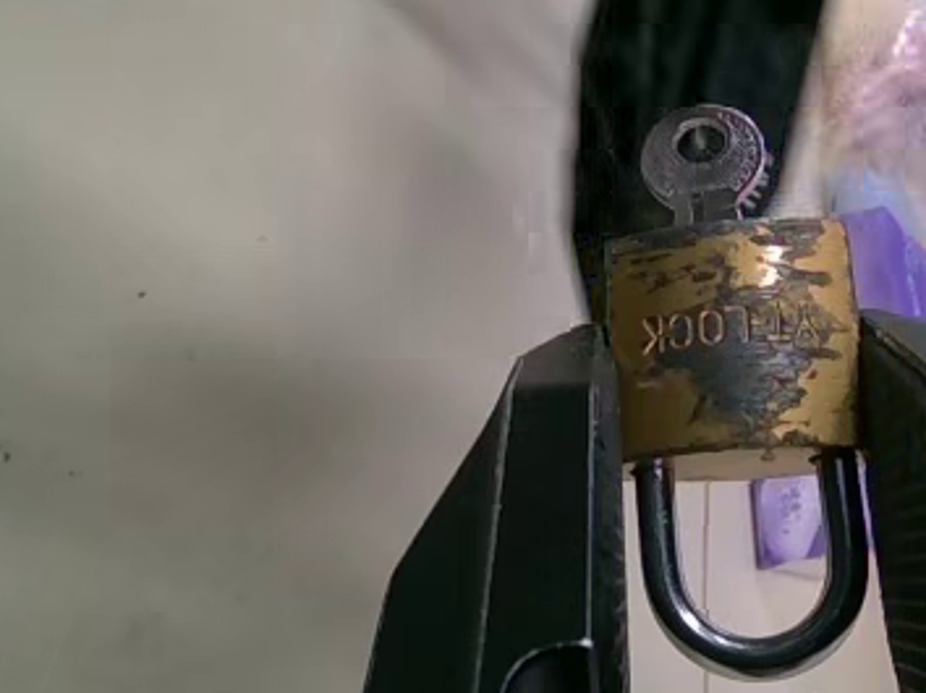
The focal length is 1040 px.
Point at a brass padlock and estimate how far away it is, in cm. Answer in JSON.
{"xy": [731, 315], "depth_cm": 9.6}
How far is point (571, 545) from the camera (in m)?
0.068
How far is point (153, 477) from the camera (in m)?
0.164
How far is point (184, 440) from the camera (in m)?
0.170
